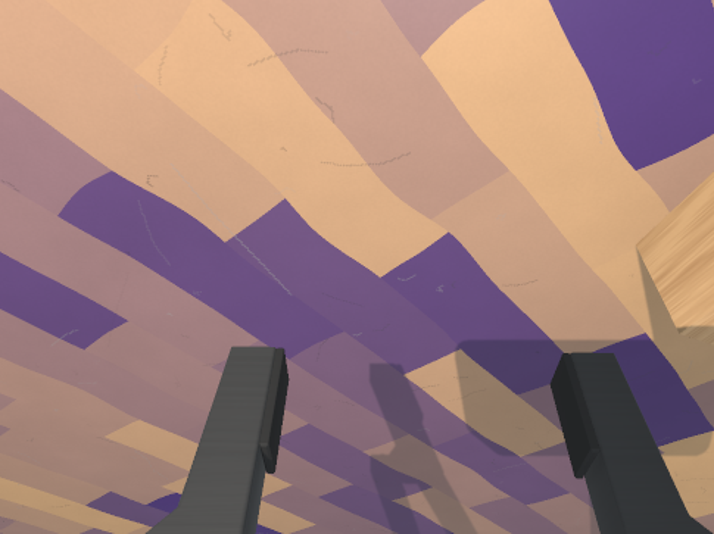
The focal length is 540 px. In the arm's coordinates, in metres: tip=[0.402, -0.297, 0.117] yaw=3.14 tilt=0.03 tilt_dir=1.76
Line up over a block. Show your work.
Block: pixel (708, 261)
Where the gripper would land: (409, 180)
Error right in the image ≈ 0.078 m
Error up in the image ≈ -0.008 m
Image right, in the arm's axes = (cos(yaw), sin(yaw)) = (cos(3.14), sin(3.14)) = (-1.000, 0.002)
Image up, in the arm's axes = (-sin(yaw), cos(yaw)) = (-0.002, -1.000)
Move = error right * image right + error up * image up = 0.078 * (-1.000, 0.002) + (-0.008) * (-0.002, -1.000) = (-0.078, 0.008) m
New position = tip + move = (0.402, -0.297) + (-0.078, 0.008) = (0.324, -0.289) m
Distance to move = sqrt((-0.078)^2 + 0.008^2) = 0.078 m
Lined up to begin with (within 0.02 m)? 0.078 >= 0.02, so no
